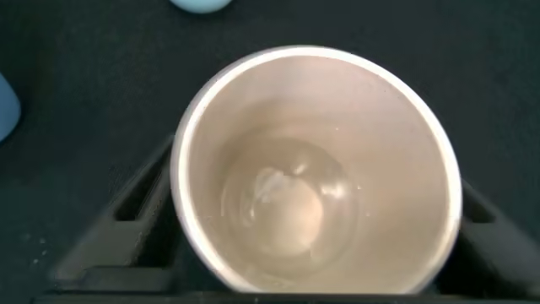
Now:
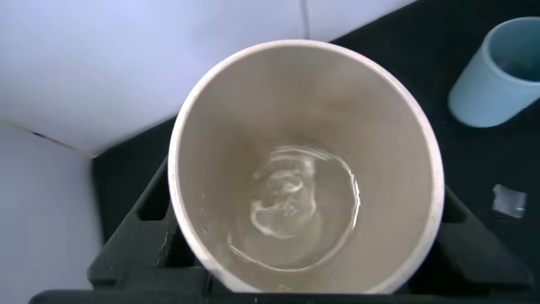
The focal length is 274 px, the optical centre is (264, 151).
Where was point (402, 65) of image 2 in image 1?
out of view
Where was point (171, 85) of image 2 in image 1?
out of view
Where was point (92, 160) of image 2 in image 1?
out of view
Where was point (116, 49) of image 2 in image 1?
out of view
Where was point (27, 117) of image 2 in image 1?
out of view
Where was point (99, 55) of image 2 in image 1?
out of view
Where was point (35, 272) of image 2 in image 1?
out of view
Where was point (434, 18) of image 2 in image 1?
out of view
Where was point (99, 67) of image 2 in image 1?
out of view
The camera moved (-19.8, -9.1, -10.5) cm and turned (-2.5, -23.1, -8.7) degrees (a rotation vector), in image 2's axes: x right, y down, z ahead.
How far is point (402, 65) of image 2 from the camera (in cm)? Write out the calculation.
In image 1: out of view, so can't triangulate
Estimated depth ≈ 36.7 cm
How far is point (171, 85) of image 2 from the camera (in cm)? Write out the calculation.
In image 1: out of view, so can't triangulate
Estimated depth ≈ 38.3 cm
